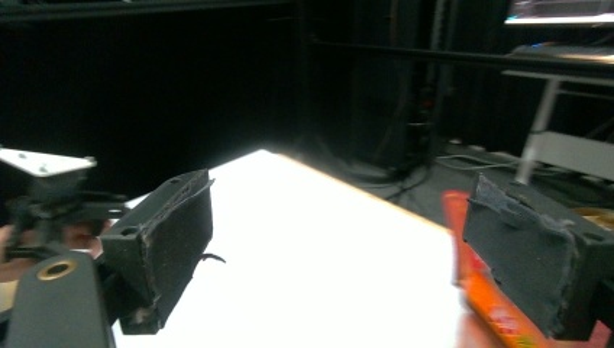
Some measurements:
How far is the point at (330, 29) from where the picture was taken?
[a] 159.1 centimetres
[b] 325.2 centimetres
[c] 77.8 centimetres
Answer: [a]
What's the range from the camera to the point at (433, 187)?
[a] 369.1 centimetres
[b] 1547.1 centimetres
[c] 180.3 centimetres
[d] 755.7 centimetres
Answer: [c]
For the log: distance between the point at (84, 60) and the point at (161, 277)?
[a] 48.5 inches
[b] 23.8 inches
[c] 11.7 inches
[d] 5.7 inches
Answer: [a]
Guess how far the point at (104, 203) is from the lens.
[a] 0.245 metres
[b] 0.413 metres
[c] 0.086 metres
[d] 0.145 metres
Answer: [b]
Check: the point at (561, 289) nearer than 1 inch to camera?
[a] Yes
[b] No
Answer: [b]
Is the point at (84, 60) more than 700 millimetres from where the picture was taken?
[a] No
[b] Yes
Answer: [b]
